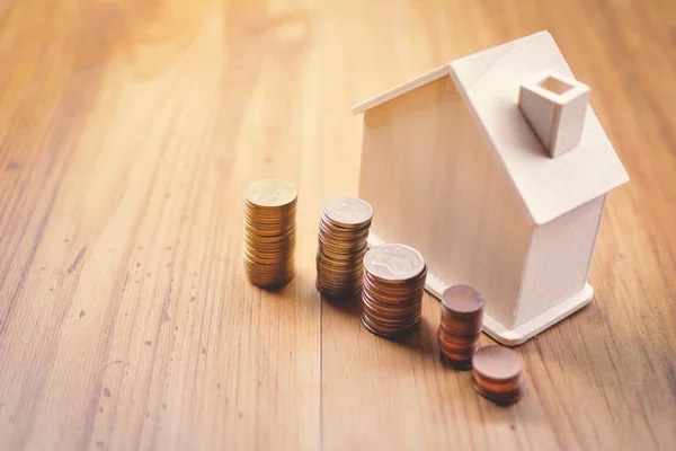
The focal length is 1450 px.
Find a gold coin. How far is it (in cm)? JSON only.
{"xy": [270, 193], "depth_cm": 63.7}
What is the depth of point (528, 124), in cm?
59.8
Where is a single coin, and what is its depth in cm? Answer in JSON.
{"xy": [393, 262], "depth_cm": 62.0}
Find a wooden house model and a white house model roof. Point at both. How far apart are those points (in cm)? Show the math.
Wooden house model: at (495, 180), depth ≈ 59.8 cm
White house model roof: at (517, 135), depth ≈ 59.3 cm
Gap in the image plane ≈ 2.0 cm
Depth gap = 59.8 - 59.3 = 0.5 cm
Total distance = √(gap in the image plane² + depth gap²) = √(2.0² + 0.5²) = 2.1 cm
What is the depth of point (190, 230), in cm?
69.2
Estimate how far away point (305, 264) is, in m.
0.676
